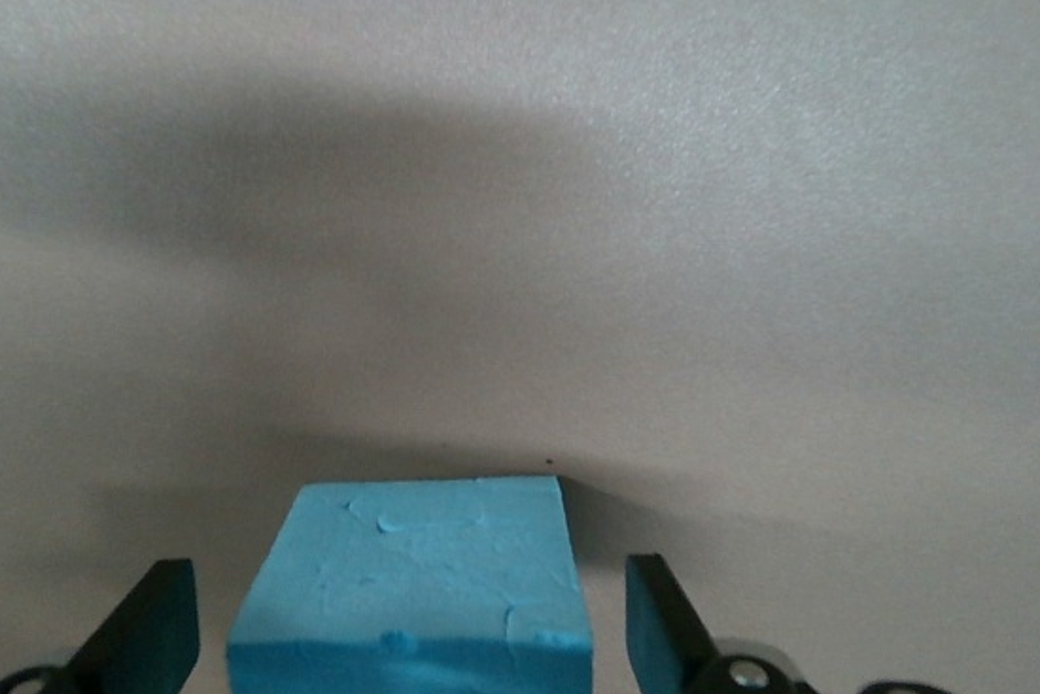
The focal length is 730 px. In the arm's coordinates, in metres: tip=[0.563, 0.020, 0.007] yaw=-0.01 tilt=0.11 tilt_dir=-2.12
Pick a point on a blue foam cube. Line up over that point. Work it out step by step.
Blue foam cube: pixel (409, 638)
Going straight down, the gripper lands at: (412, 566)
Gap right in the picture ~ 0.006 m
Gap up in the picture ~ 0.017 m (measured parallel to the ground, though from here the point appears below the landing spot)
Picture right, in the arm's axes = (cos(yaw), sin(yaw)) = (cos(-0.01), sin(-0.01)) = (1.000, -0.010)
Picture up, in the arm's axes = (-sin(yaw), cos(yaw)) = (0.010, 1.000)
Move = gap right * picture right + gap up * picture up = 0.006 * (1.000, -0.010) + 0.017 * (0.010, 1.000) = (0.006, 0.017) m
Goal = tip + move = (0.563, 0.020) + (0.006, 0.017) = (0.569, 0.037) m
Length of the move = sqrt(0.006**2 + 0.017**2) = 0.018 m
Lined up before the move (within 0.02 m)? 0.018 < 0.02, so yes
